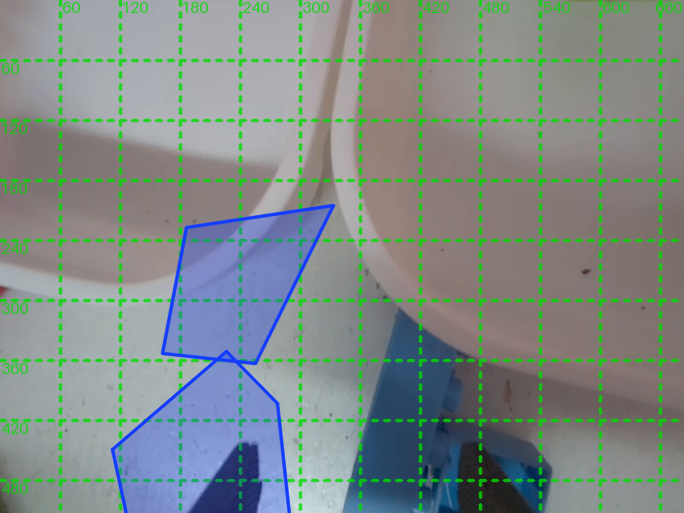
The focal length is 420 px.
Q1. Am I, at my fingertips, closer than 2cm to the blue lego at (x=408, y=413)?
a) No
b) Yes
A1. a)

